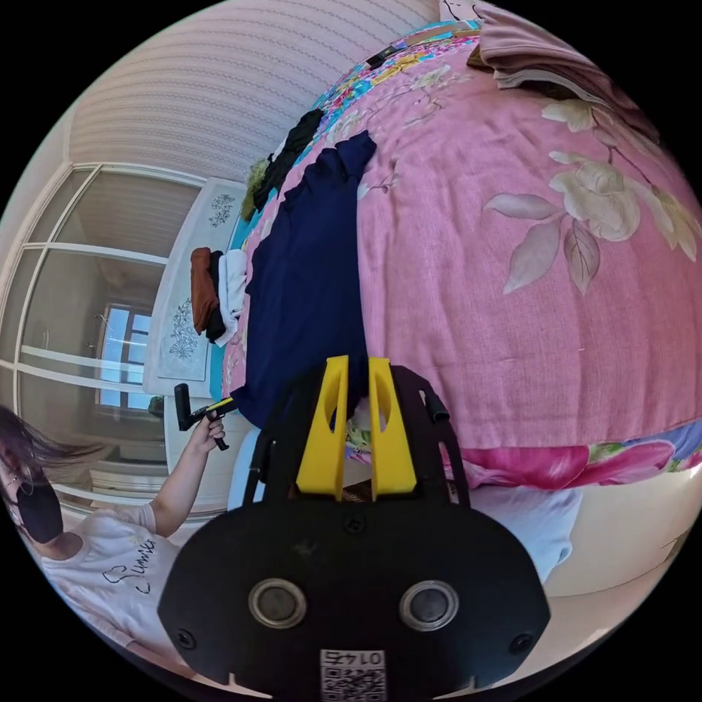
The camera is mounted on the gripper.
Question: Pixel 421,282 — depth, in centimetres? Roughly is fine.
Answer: 15 cm.

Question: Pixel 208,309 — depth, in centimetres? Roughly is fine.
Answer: 65 cm.

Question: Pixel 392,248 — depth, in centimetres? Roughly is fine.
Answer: 19 cm.

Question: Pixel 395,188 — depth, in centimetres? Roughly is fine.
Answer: 19 cm.

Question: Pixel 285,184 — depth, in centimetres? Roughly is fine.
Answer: 54 cm.

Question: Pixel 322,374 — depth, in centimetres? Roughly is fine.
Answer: 10 cm.

